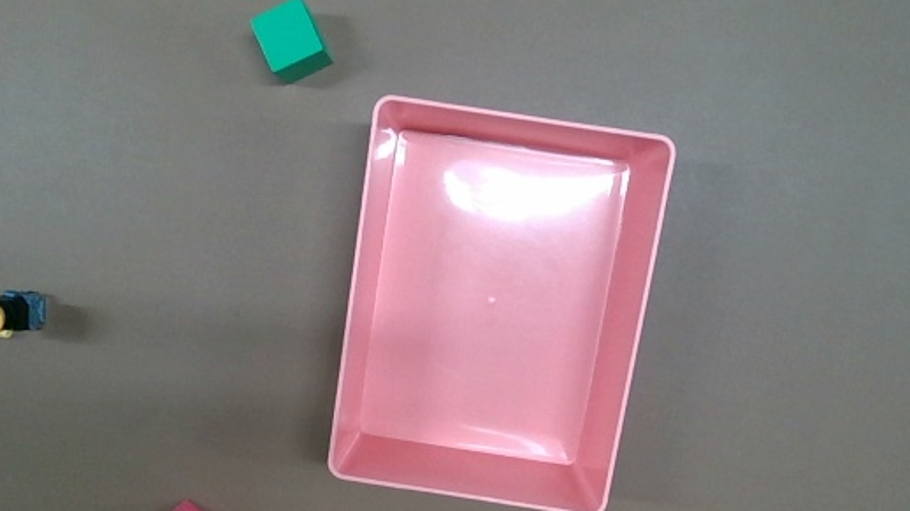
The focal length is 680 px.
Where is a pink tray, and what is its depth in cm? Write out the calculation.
Location: (353, 350)
Edges: (468, 498), (526, 116)
Apparent span = √((526 - 468)² + (498 - 116)²) = 386 px
True span ≈ 32.6 cm
Depth = focal length × true span / apparent span = 680 × 32.6 / 386 = 57.4 cm
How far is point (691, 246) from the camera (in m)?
0.638
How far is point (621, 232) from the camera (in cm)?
63.6
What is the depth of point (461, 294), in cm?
65.5
